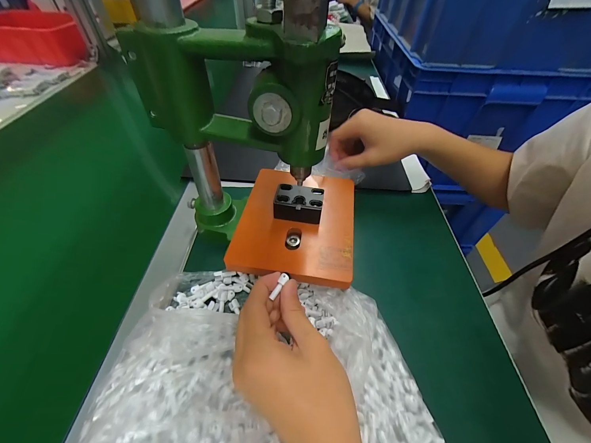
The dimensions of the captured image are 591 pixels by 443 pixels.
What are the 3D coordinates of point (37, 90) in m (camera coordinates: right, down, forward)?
(-0.602, -0.305, 0.606)

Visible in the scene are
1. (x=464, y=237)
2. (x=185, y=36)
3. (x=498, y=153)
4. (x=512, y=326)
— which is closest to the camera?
(x=185, y=36)

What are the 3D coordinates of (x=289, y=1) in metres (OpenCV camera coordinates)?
(-0.003, -0.116, 0.137)

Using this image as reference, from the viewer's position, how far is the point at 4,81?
612mm

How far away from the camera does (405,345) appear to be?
0.277m

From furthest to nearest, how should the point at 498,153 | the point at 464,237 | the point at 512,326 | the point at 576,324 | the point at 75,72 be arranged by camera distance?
1. the point at 464,237
2. the point at 75,72
3. the point at 498,153
4. the point at 512,326
5. the point at 576,324

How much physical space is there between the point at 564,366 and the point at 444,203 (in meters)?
0.555

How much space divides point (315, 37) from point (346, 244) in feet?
0.643

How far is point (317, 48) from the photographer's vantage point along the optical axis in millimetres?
153

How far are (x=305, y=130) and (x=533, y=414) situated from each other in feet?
0.993

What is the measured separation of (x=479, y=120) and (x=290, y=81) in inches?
22.36

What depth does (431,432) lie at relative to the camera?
0.206m

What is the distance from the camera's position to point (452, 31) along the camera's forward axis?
47.4cm

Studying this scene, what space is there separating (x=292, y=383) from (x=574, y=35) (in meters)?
0.705

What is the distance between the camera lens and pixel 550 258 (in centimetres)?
27.0

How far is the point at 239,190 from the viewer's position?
41.1cm

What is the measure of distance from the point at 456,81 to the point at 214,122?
1.659 ft

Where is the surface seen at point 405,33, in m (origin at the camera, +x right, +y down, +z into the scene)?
(0.269, -0.460, 0.635)

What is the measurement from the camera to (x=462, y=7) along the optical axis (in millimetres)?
450

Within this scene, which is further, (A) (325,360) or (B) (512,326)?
(B) (512,326)

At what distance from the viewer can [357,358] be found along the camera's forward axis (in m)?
0.225

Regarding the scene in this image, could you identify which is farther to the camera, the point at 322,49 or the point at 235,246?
the point at 235,246

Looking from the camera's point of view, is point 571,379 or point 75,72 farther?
point 75,72
